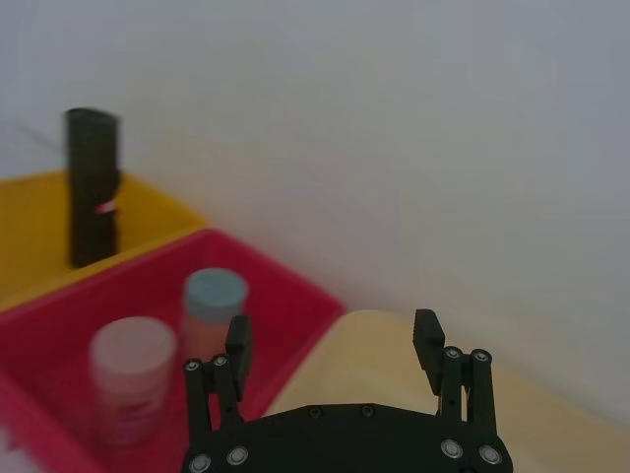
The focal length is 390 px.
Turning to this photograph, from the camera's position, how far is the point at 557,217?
0.325m

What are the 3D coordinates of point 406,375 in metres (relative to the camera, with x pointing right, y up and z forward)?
(0.084, -0.132, 0.365)

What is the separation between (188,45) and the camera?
0.397 metres

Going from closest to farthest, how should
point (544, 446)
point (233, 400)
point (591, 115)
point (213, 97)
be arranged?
point (233, 400), point (591, 115), point (544, 446), point (213, 97)

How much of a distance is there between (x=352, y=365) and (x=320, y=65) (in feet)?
0.928

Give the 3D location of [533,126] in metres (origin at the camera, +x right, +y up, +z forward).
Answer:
(0.176, 0.090, 0.313)

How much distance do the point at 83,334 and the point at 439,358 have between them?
29.9 centimetres

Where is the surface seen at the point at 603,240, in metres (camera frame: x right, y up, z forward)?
(0.238, -0.003, 0.317)

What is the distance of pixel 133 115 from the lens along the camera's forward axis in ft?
1.470

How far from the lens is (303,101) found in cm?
37.3

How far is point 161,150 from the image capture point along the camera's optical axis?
0.448m

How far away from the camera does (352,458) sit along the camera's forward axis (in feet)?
0.316

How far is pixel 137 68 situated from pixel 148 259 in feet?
0.733

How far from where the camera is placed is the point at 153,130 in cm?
44.5

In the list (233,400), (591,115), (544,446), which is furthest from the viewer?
(544,446)

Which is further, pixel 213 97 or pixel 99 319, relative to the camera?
pixel 213 97

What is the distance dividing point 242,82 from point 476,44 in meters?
0.219

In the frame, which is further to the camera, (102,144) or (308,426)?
(102,144)

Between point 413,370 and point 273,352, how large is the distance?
0.135 meters

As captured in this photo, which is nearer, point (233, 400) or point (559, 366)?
point (233, 400)

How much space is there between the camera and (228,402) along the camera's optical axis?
0.420 ft

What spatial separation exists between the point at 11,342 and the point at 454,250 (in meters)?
0.366

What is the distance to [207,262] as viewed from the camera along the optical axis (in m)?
0.421
